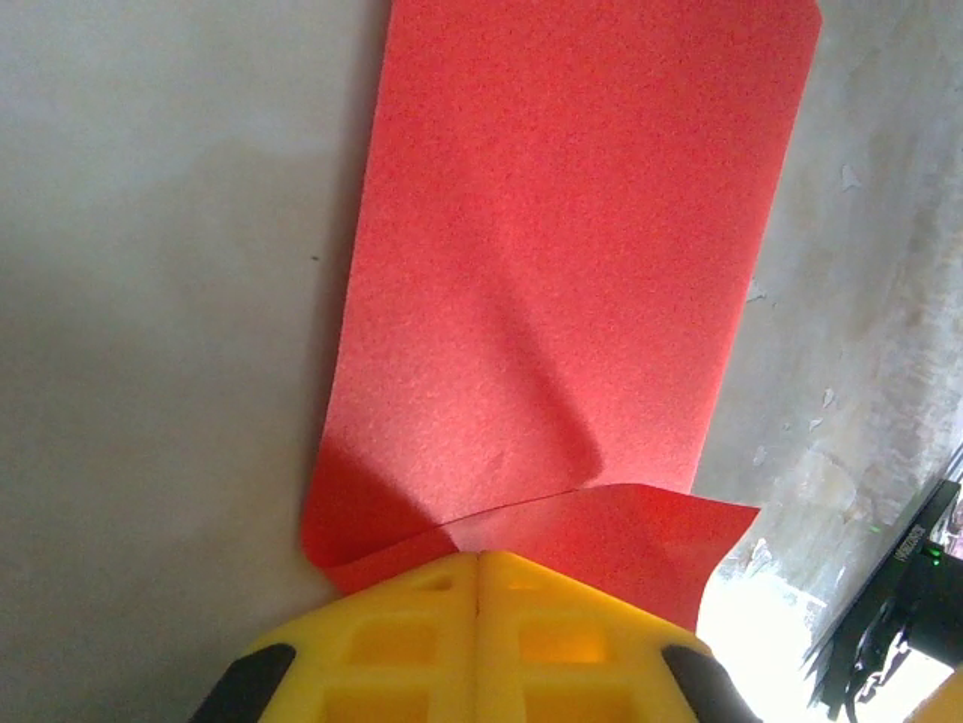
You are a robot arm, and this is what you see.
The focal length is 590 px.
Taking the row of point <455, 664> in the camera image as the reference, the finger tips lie above it.
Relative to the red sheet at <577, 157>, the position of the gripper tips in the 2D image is lower.
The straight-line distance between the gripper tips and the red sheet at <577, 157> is 66 mm.
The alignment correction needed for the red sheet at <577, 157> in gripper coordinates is 14 mm right and 62 mm up.
